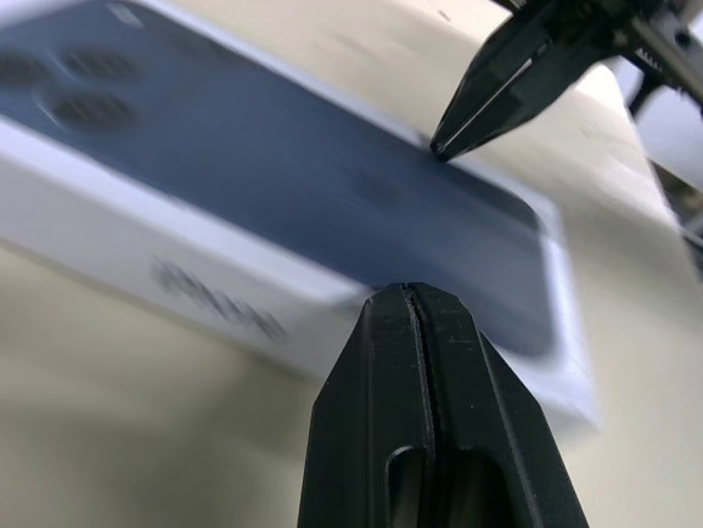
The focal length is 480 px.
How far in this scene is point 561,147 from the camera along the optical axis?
0.285 meters

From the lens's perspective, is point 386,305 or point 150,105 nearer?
point 386,305

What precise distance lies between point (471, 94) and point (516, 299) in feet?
0.229

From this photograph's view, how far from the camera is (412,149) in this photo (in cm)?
16.2

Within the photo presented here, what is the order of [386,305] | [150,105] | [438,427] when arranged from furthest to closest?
[150,105], [386,305], [438,427]

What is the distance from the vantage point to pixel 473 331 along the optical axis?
72mm

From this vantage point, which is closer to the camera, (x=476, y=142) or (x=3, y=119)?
(x=3, y=119)

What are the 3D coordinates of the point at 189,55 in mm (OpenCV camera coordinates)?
(-50, -65, 148)

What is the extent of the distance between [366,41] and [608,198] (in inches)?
6.48

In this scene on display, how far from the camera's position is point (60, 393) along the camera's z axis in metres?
0.094

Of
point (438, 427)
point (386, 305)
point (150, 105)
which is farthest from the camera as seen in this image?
point (150, 105)

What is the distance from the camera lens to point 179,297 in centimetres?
10.4

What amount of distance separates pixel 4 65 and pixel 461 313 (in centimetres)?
11.7

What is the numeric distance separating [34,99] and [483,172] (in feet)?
0.456

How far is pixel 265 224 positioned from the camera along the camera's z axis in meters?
0.105

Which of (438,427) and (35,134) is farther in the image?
(35,134)

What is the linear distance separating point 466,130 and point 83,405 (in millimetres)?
129

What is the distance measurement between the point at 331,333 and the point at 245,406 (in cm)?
2.4

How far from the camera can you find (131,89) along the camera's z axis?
124 millimetres

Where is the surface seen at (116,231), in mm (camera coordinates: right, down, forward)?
(-48, -7, 99)

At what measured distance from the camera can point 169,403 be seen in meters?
0.098

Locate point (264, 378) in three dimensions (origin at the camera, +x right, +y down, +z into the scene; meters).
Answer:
(-0.019, 0.025, 0.104)

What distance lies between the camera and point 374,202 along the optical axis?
131mm
